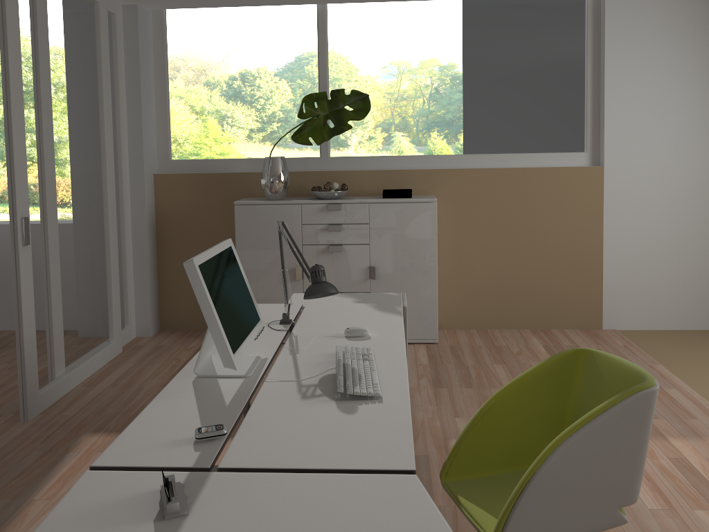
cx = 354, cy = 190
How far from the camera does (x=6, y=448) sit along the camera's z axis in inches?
120

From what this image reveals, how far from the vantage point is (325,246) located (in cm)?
458

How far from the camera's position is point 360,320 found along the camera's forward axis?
108 inches

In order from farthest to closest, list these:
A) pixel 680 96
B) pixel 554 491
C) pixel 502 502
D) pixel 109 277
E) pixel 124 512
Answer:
pixel 680 96
pixel 109 277
pixel 502 502
pixel 554 491
pixel 124 512

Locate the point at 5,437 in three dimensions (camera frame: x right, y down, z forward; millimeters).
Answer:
(-1820, 1288, 3181)

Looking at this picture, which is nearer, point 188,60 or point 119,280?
point 119,280

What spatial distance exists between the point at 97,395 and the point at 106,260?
1.00 metres

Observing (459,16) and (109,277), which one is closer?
(109,277)

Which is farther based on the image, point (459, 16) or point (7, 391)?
point (459, 16)

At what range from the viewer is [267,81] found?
5.01 meters

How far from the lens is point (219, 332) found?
6.33 ft

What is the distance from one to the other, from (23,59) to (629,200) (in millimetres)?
4320

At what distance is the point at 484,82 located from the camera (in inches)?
193

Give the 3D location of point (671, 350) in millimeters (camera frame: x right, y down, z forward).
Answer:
(2264, 1142, 4345)

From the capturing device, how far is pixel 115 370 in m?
4.14

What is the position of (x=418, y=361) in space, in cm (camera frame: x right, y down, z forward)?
(44, 118, 420)

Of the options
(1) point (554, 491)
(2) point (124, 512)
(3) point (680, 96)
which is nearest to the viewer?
(2) point (124, 512)

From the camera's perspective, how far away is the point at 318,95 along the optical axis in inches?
187

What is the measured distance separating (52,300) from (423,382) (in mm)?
2314

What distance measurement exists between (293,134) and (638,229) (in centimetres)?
282

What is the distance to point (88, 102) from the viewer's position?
4123 millimetres

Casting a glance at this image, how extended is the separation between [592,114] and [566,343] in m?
1.80

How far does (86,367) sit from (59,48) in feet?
6.74
